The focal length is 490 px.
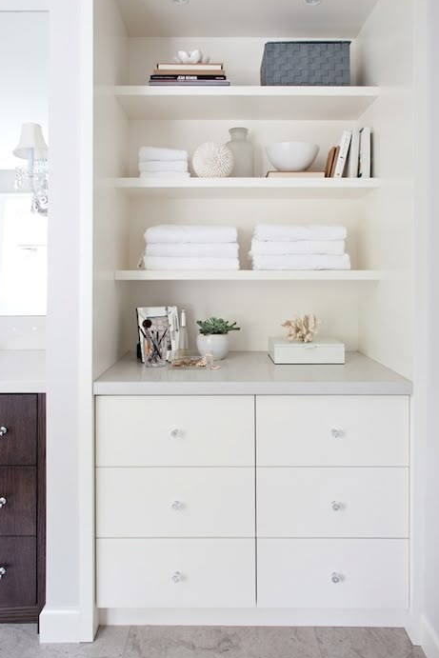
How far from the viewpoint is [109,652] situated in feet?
5.16

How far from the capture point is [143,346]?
1955mm

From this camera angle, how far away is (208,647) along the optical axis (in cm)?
159

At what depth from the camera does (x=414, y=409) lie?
5.25 feet

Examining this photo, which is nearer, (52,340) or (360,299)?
(52,340)

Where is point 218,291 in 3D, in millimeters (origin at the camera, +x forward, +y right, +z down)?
(2227, -4, -169)

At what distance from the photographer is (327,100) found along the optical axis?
1.95 m

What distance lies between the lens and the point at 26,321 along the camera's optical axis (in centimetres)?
214

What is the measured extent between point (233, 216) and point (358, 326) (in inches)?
29.7

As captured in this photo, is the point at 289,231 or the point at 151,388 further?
the point at 289,231

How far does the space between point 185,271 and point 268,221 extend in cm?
55

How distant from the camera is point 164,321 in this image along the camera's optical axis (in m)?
2.04

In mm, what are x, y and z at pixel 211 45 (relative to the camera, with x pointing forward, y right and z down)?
(2189, -34, -1268)

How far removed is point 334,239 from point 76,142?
1021 mm

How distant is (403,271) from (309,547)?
0.99 meters

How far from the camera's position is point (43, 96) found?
211 cm

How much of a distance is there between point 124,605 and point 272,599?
50 cm

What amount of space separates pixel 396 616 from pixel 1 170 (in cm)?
233

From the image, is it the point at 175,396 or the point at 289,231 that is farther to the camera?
the point at 289,231

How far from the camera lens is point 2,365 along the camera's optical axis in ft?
6.14

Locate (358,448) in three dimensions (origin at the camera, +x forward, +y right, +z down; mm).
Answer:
(1626, 461, 395)
